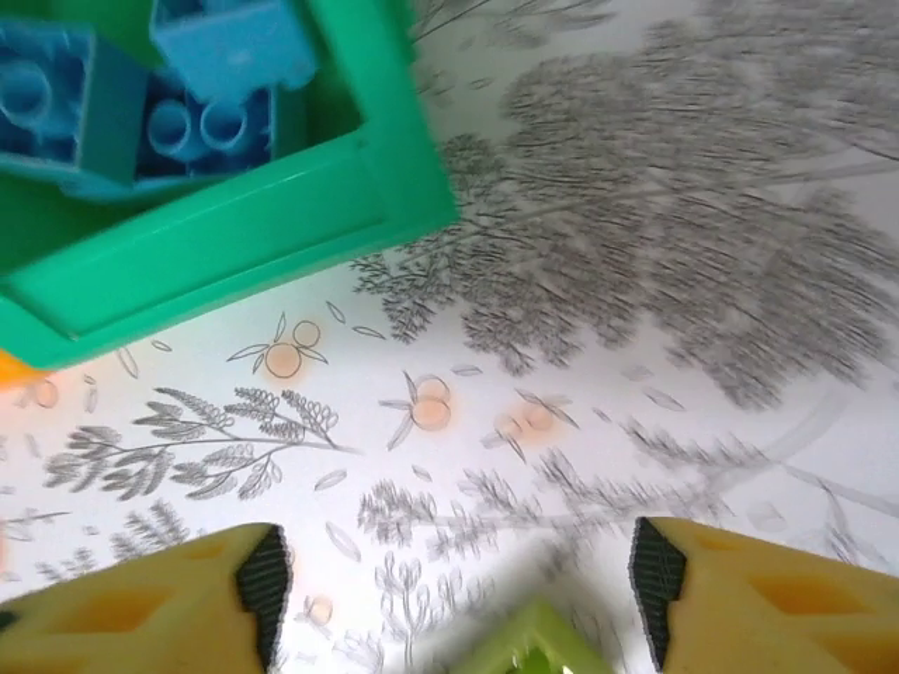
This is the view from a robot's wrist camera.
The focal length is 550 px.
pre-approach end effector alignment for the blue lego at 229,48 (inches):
left: 2.0, up: 3.1
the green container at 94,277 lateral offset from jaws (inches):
left: 3.4
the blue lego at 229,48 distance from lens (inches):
4.9
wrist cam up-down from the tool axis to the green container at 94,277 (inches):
up: 1.2
